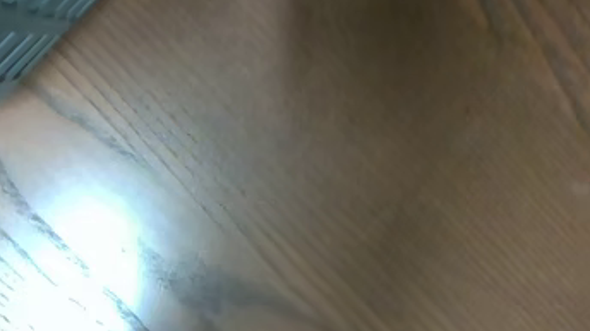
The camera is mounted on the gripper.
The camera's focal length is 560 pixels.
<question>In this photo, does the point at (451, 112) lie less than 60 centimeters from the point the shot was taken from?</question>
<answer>Yep</answer>
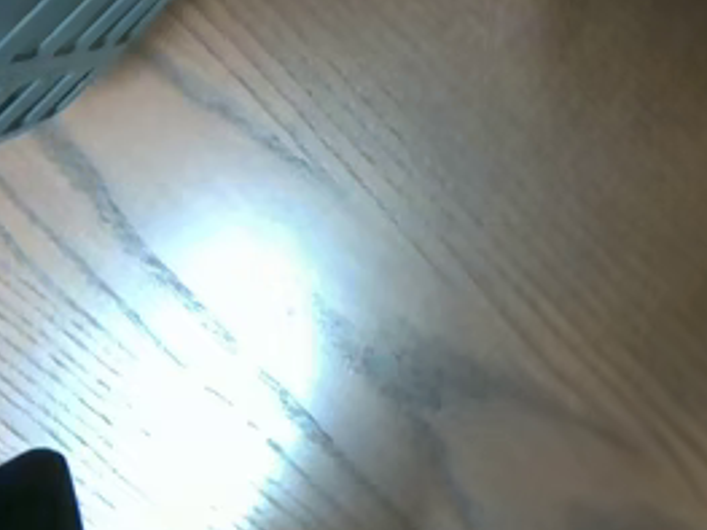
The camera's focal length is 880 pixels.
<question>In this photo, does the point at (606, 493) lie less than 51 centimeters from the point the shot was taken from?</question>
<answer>Yep</answer>
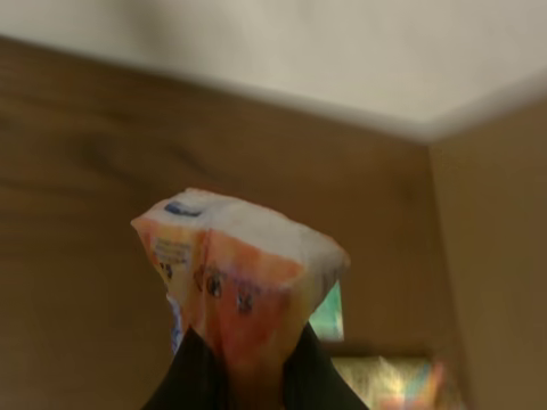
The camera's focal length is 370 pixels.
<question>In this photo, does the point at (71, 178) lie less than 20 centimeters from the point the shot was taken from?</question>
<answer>Nope</answer>
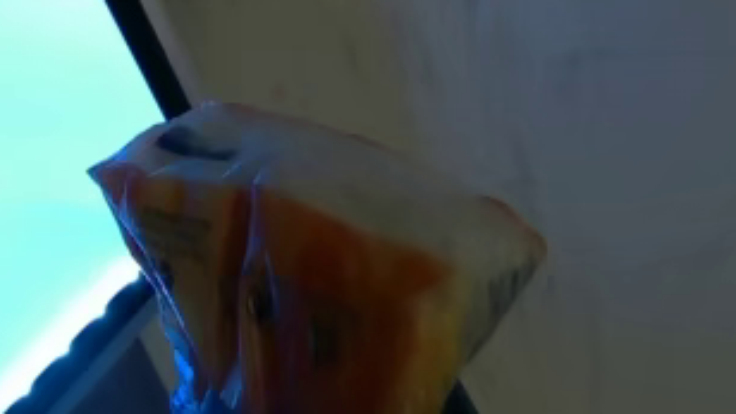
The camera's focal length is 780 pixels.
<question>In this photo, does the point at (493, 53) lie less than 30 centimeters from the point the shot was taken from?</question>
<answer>Yep</answer>
